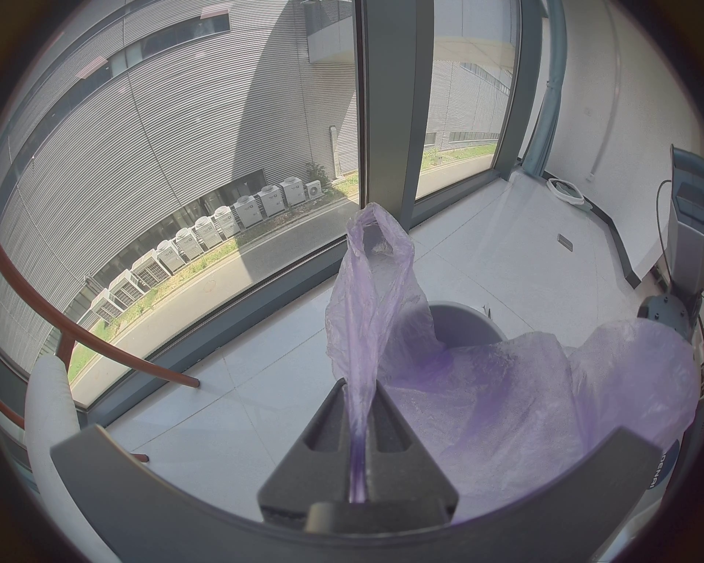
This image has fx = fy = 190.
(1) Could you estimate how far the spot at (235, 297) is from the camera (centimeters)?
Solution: 51.0 cm
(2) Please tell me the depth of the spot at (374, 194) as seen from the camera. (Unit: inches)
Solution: 21.5 in
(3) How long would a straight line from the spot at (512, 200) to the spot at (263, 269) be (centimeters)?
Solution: 149.9 cm
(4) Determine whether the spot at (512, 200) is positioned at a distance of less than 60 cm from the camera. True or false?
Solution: False
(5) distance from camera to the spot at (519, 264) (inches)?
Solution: 24.9 in
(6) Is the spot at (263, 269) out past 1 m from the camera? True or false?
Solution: False
